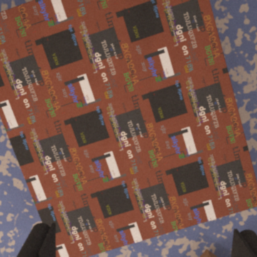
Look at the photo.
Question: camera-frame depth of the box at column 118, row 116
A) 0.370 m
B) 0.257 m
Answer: B

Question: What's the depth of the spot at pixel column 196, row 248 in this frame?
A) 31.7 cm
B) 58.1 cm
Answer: A

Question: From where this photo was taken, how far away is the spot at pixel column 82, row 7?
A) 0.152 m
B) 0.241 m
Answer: B

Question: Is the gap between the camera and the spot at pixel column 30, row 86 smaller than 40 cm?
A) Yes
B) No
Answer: A

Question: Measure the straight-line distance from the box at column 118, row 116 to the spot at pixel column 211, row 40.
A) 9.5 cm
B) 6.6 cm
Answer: A

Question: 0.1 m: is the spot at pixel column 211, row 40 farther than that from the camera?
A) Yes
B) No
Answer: A

